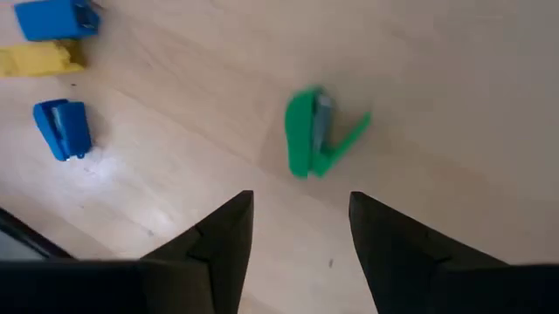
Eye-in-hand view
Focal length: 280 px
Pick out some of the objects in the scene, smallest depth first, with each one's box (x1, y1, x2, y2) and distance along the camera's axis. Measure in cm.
1. green stapler: [285, 86, 371, 178], 11.9 cm
2. blue stapler: [14, 0, 100, 41], 14.6 cm
3. yellow stapler: [0, 39, 85, 77], 16.0 cm
4. blue stapler: [33, 99, 92, 161], 17.5 cm

